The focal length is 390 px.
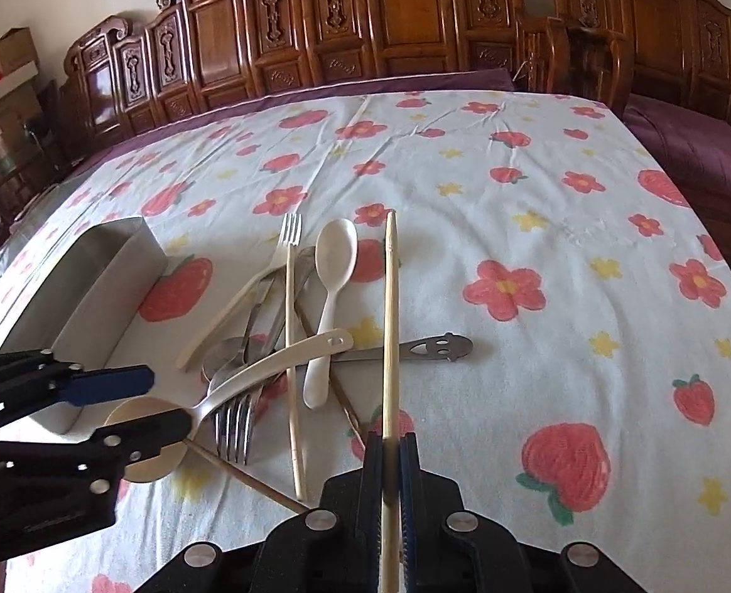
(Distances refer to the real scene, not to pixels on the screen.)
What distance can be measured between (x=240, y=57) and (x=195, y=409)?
55.07 inches

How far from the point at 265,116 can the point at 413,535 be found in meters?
0.702

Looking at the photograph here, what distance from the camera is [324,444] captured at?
193 mm

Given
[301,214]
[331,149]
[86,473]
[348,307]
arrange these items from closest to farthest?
[86,473], [348,307], [301,214], [331,149]

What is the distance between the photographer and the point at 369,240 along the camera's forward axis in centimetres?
30.8

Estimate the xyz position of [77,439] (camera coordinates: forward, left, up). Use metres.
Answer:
(0.222, 0.225, -0.099)

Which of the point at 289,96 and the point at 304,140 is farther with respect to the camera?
the point at 289,96

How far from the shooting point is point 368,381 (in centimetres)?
21.7

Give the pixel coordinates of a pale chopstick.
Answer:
[390, 366]

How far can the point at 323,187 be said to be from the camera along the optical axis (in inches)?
15.18

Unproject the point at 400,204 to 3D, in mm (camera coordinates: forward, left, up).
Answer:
(338, -30, 82)

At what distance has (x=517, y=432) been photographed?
178 mm

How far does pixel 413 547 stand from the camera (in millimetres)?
66

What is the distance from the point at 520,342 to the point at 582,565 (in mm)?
173

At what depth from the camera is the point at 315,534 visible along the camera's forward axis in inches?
2.62

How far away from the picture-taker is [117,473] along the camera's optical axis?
0.392 ft

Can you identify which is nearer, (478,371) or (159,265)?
(478,371)

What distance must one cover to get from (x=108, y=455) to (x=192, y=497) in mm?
79
